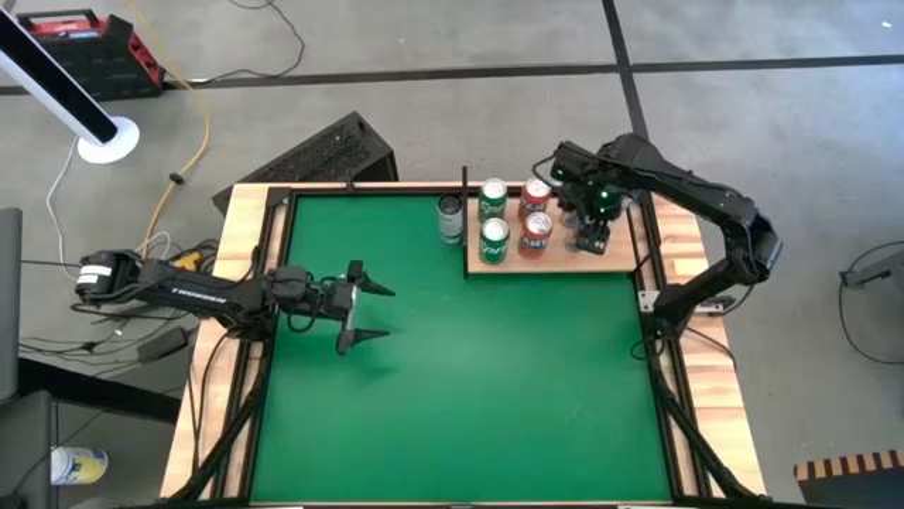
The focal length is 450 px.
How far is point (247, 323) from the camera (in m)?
0.893
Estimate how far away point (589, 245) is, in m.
0.829
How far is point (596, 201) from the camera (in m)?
0.795
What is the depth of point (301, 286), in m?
0.789
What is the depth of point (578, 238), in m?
0.840
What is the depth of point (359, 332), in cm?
85.3
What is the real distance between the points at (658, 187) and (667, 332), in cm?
38.8
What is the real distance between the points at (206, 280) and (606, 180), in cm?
69.6
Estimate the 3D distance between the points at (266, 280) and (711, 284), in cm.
81.4
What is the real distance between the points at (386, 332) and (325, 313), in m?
0.122
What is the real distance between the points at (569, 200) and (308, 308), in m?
0.535
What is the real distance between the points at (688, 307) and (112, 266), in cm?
102.4
